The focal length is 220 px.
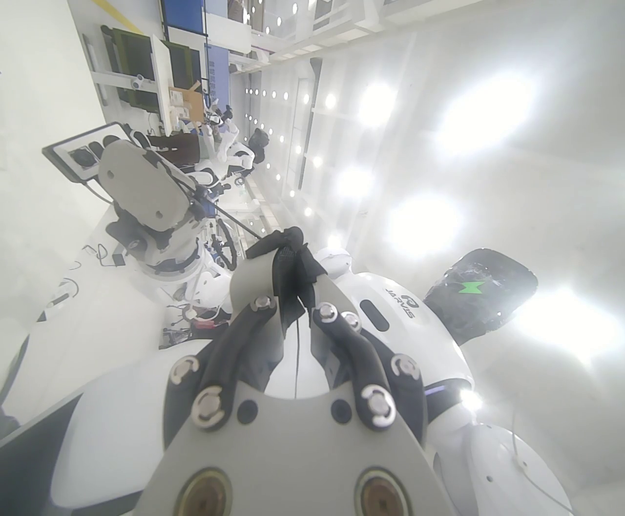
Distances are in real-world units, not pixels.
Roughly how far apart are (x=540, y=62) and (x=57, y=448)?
13.726ft

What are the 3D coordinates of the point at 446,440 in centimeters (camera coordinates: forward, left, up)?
(32.3, -21.7, -27.4)

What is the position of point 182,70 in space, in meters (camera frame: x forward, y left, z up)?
(2.215, 1.202, 1.886)

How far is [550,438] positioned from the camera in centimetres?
230.2

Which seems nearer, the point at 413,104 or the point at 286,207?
the point at 413,104

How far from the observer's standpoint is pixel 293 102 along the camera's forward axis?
5.970 metres

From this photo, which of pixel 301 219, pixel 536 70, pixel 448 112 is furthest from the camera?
pixel 301 219

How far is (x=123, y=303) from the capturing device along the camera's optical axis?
2.045 m

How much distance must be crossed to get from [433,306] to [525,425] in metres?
3.470

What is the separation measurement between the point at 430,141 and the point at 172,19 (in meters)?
4.924

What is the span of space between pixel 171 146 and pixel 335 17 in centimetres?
460.1

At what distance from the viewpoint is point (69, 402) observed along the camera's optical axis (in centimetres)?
30.3

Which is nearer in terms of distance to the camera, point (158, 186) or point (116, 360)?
point (158, 186)

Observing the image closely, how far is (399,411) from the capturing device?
0.209ft

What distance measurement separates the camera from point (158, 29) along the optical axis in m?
3.811

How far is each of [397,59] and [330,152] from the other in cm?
202.1

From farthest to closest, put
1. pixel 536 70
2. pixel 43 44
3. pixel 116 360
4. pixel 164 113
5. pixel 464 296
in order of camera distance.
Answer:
pixel 536 70, pixel 116 360, pixel 164 113, pixel 464 296, pixel 43 44

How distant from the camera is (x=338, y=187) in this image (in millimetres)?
5258

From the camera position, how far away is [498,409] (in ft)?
8.876

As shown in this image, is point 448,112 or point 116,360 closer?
point 116,360

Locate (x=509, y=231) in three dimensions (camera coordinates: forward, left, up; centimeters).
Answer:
(262.6, -251.7, 29.4)

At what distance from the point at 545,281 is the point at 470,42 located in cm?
315.2

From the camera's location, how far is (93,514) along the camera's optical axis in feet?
0.753
